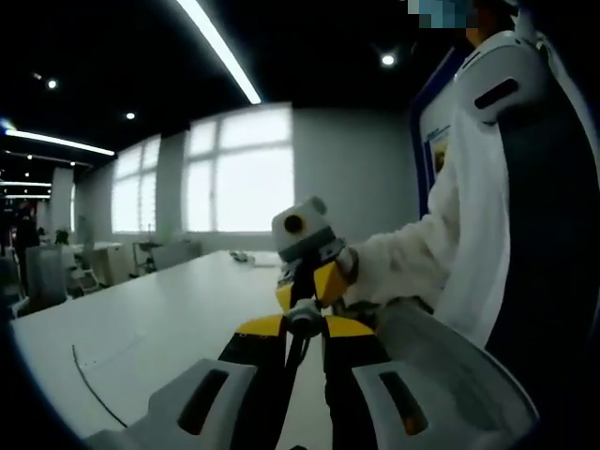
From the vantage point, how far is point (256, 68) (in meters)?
1.716

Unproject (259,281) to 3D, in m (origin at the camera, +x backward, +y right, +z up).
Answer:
(-1.054, -0.240, -0.307)

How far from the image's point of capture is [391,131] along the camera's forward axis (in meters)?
2.145

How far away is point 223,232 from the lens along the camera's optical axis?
2440 mm

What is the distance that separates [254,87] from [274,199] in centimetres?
134.8

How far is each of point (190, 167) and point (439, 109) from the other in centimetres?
315.4

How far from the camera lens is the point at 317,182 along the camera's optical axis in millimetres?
2279

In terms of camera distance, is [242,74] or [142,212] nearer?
[242,74]

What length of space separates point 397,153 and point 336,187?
0.931 metres

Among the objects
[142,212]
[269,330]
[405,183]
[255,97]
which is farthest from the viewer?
[142,212]

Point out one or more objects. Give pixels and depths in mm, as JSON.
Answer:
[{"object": "gland", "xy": [305, 318], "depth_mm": 108}]

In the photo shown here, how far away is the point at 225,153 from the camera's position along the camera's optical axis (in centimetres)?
236.7

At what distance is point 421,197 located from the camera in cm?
205.3

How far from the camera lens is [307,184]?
7.521ft

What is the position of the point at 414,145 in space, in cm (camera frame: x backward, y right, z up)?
(-202.7, 139.0, 99.6)

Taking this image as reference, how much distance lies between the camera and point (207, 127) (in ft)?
7.762

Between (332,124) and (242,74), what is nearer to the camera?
(242,74)

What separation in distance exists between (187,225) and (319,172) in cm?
194.6
